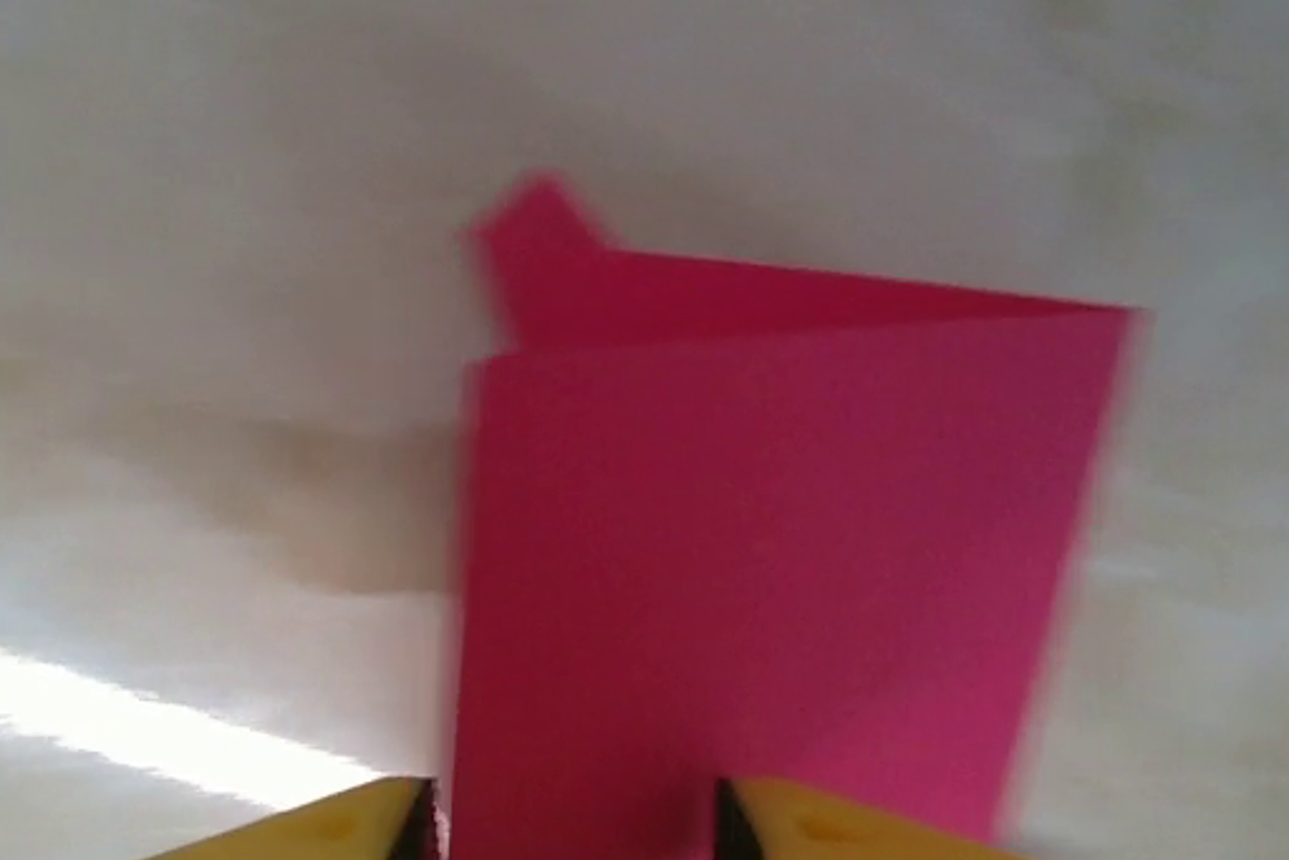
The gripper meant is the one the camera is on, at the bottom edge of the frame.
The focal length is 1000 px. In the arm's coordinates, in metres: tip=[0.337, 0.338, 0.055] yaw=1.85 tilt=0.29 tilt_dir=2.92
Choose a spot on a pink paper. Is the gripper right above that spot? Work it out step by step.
Pink paper: at (775, 543)
Going straight down, the gripper lands at: (579, 824)
Gap right in the picture ≈ 0.022 m
Gap up in the picture ≈ 0.025 m
Picture right, in the arm's axes = (cos(yaw), sin(yaw)) = (cos(1.85), sin(1.85)) = (-0.276, 0.961)
Picture up, in the arm's axes = (-sin(yaw), cos(yaw)) = (-0.961, -0.276)
Move = gap right * picture right + gap up * picture up = 0.022 * (-0.276, 0.961) + 0.025 * (-0.961, -0.276) = (-0.030, 0.014) m
Goal = tip + move = (0.337, 0.338) + (-0.030, 0.014) = (0.307, 0.352) m
Length of the move = sqrt((-0.030)^2 + 0.014^2) = 0.033 m
Lined up (within 0.02 m)? 0.033 >= 0.02, so no
